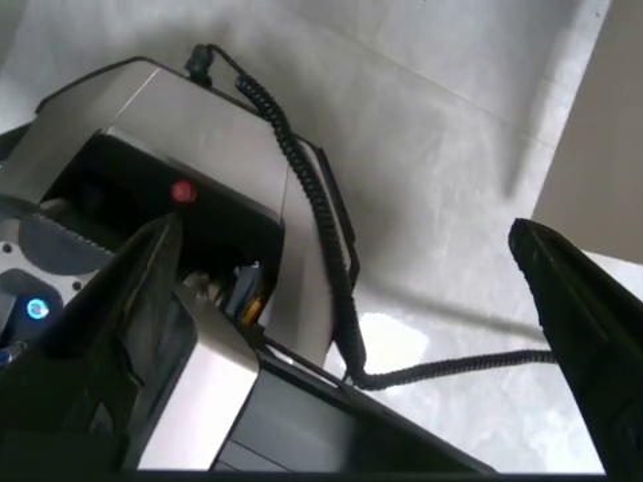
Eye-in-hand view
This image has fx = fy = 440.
Query: Estimate the distance from the camera to the spot at <228, 122>.
A) 50.4 cm
B) 12.3 cm
C) 24.9 cm
D) 102.0 cm
Result: A)
Query: More than 30 cm between the camera and the spot at <568, 434>?
A) No
B) Yes
Result: B)
Query: Depth of the spot at <125, 129> from the viewer?
A) 81.0 cm
B) 51.8 cm
C) 126.7 cm
D) 33.2 cm
Result: B)
Query: Need the closer of the spot at <150, 138> and the spot at <511, 192> to the camera.
A) the spot at <150, 138>
B) the spot at <511, 192>
Result: A)
Query: distance from camera to the spot at <543, 392>?
A) 51.8 cm
B) 76.8 cm
Result: B)
Query: how far between the spot at <125, 129> and the spot at <568, 434>
A) 85.7 cm
B) 46.0 cm
C) 13.3 cm
D) 24.7 cm
Result: A)
Query: What's the camera's distance to the spot at <521, 58>?
A) 70.6 cm
B) 118.9 cm
Result: A)
